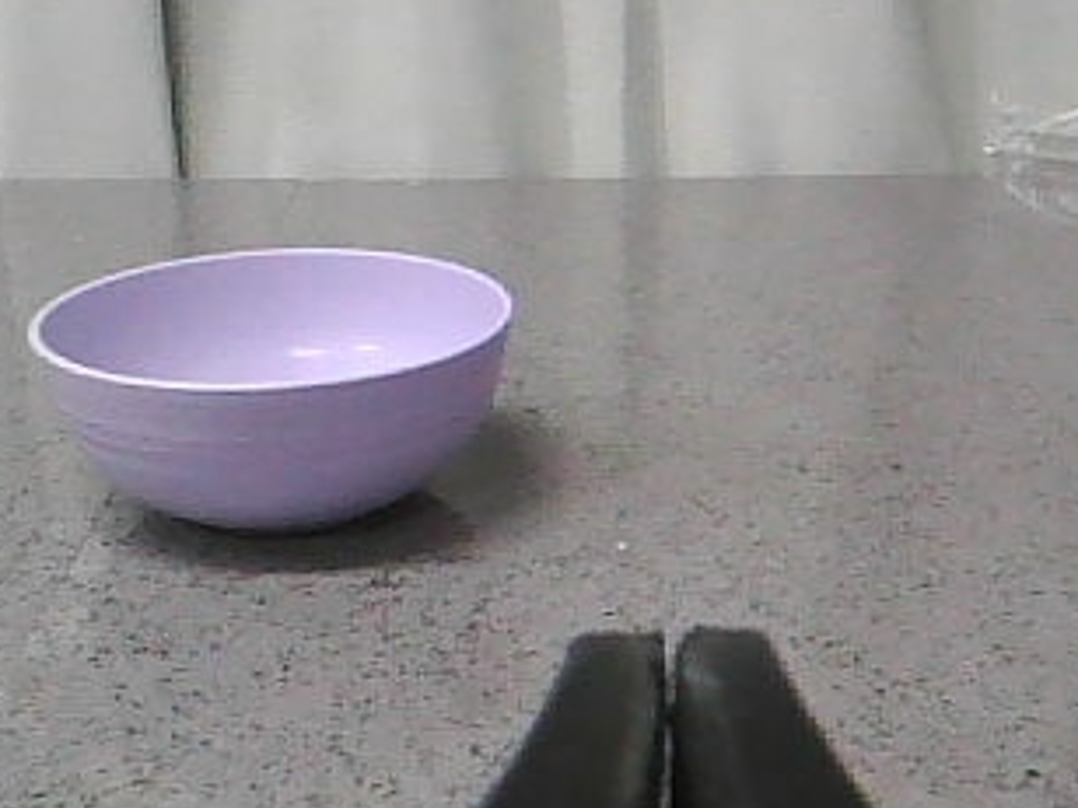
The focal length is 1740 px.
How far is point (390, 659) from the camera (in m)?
0.424
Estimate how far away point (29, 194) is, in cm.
88.8
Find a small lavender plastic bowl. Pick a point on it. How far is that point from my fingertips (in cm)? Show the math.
Where the fingertips would meet: pixel (676, 761), depth ≈ 12.0 cm
Small lavender plastic bowl: pixel (292, 435), depth ≈ 44.5 cm
Ahead = object depth - fingertip depth = 44.5 - 12.0 = 32.5 cm
Right of the fingertips ≈ -9.8 cm
Down from the fingertips ≈ -0.2 cm
Total distance = sqrt(ahead^2 + right^2 + down^2) = sqrt(32.5^2 + (-9.8)^2 + (-0.2)^2) = 33.9 cm
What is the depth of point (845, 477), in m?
0.539
